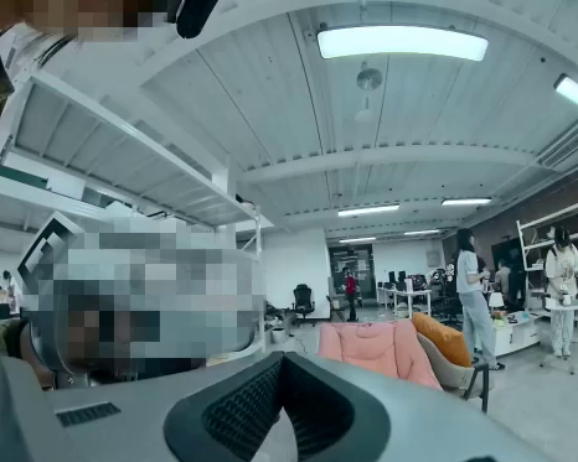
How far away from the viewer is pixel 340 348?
1.02m

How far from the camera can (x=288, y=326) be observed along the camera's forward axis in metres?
4.02

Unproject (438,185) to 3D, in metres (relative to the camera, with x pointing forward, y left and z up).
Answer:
(3.271, -3.066, 1.032)

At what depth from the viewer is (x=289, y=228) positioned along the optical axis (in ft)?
17.05

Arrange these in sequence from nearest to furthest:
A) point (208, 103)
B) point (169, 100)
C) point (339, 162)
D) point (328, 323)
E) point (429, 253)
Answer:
point (328, 323)
point (169, 100)
point (208, 103)
point (339, 162)
point (429, 253)

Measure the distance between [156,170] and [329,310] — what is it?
4.83 meters

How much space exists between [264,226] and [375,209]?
2.65 meters

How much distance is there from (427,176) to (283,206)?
3.01 metres

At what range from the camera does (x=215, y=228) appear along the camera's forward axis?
208.6 cm

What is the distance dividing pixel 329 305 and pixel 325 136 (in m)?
4.04

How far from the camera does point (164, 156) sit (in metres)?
0.86

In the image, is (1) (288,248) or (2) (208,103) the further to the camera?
(1) (288,248)

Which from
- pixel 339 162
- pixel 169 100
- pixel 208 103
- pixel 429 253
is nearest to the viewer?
pixel 169 100

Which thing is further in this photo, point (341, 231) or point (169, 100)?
point (341, 231)

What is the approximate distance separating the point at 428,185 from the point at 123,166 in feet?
14.91

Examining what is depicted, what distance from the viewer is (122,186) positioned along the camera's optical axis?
1.04 meters

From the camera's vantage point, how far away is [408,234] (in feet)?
17.21

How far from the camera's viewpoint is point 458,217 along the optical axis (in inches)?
183.36

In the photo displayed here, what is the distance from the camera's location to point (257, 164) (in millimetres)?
2745

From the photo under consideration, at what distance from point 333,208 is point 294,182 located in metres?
1.57

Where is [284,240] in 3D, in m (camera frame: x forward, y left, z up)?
(5.310, 0.124, -0.282)

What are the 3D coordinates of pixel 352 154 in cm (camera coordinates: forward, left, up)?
(249.5, -88.6, 109.0)

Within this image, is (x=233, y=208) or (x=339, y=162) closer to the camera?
(x=233, y=208)
